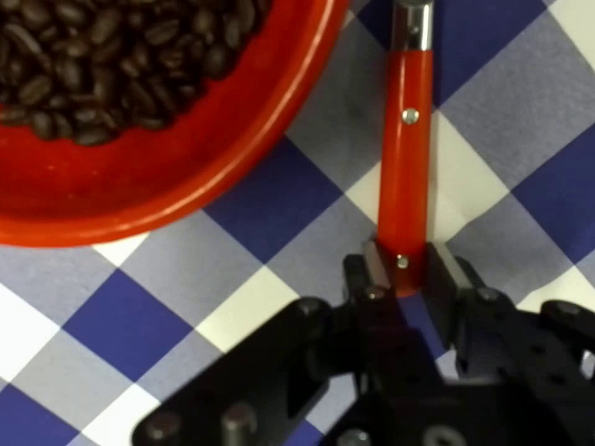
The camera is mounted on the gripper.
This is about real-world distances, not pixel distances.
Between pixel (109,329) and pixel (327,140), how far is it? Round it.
Roughly 12 centimeters.
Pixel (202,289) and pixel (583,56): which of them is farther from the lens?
Pixel (202,289) lies farther out.
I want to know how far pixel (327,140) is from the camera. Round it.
Depth: 16 centimeters.
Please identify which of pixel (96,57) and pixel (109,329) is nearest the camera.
Going with pixel (96,57).
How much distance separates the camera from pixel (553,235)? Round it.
About 16 centimeters.
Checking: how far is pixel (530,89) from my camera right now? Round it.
About 15 centimeters from the camera.
